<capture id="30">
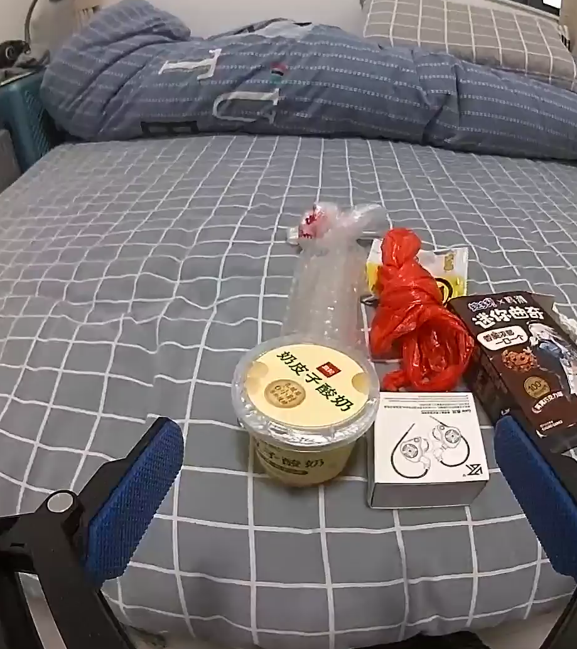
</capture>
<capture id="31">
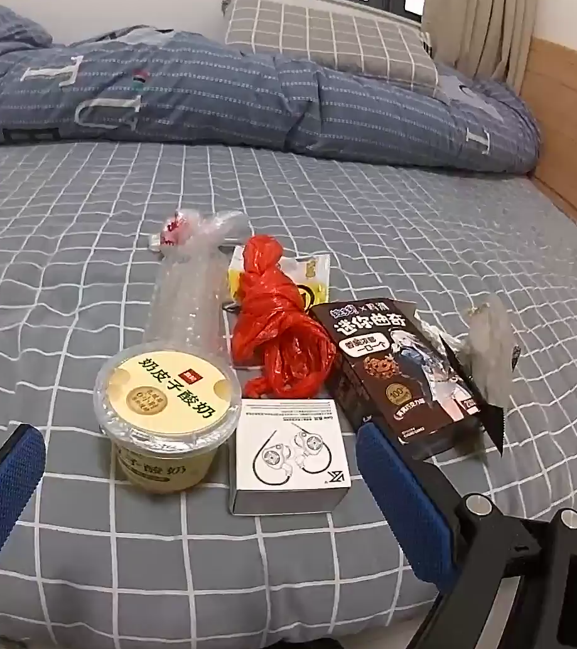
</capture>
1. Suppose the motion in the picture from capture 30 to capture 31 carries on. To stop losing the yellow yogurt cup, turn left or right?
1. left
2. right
1.
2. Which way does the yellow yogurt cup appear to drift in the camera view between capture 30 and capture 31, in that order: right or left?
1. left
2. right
1.
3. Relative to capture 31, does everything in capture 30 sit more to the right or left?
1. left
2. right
2.
